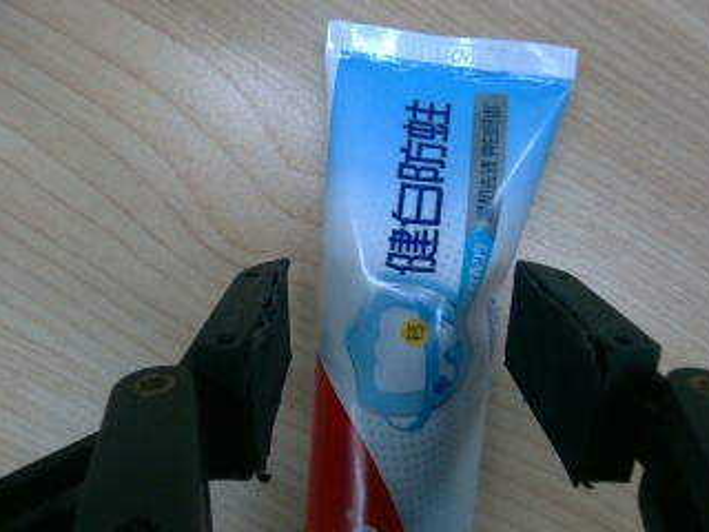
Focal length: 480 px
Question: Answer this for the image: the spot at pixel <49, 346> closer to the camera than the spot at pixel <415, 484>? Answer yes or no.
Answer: No.

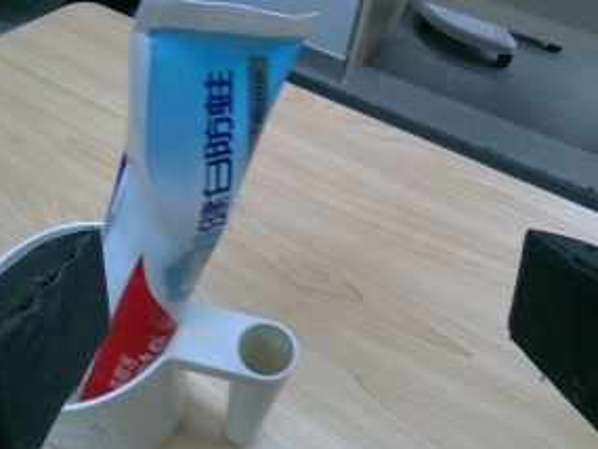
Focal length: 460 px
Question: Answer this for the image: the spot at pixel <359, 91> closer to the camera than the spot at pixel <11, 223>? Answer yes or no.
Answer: No.

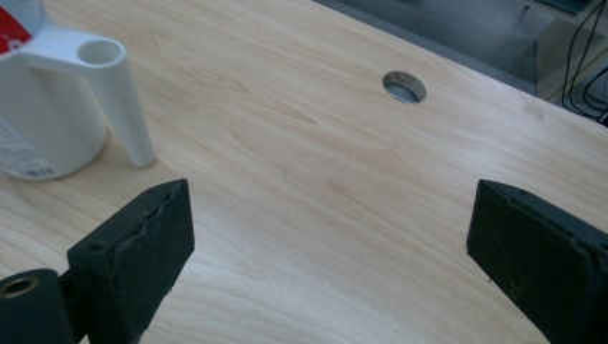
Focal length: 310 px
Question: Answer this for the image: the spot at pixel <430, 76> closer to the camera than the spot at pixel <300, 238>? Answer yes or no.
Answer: No.

